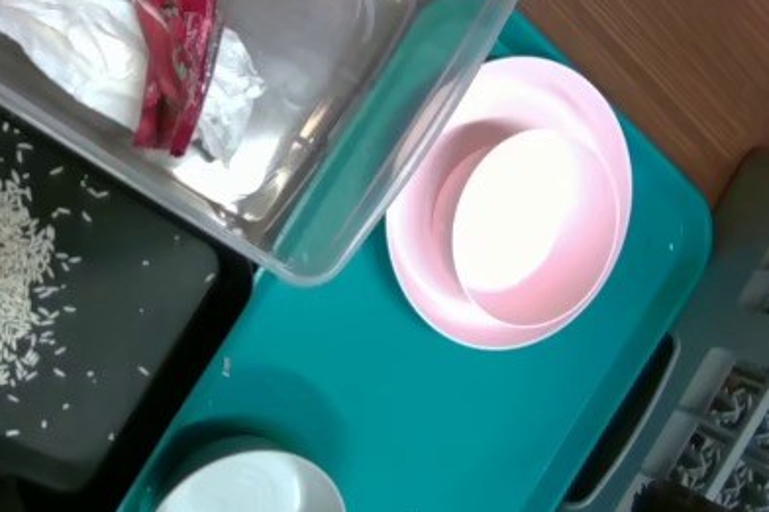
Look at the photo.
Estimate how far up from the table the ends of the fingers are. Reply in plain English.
The tool tip's height over the table is 0.284 m.
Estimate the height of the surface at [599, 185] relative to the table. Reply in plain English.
Relative to the table, the height of the surface at [599, 185] is 0.016 m.
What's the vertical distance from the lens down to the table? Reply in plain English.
The lens's height over the table is 0.364 m.
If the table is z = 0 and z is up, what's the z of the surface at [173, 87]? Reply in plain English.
Relative to the table, the height of the surface at [173, 87] is 0.064 m.
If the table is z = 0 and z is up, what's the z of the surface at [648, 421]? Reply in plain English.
Relative to the table, the height of the surface at [648, 421] is 0.040 m.
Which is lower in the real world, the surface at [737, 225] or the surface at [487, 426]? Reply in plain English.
Of the surface at [737, 225] and the surface at [487, 426], the surface at [487, 426] is lower.
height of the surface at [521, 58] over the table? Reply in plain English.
Relative to the table, the height of the surface at [521, 58] is 0.025 m.
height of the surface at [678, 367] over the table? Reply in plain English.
Measured up from the table, the surface at [678, 367] is at 0.039 m.
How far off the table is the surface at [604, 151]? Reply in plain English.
Relative to the table, the height of the surface at [604, 151] is 0.019 m.
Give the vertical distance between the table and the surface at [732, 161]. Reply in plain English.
Measured up from the table, the surface at [732, 161] is at 0.000 m.
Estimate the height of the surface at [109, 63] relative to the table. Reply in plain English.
The surface at [109, 63] is 0.050 m above the table.
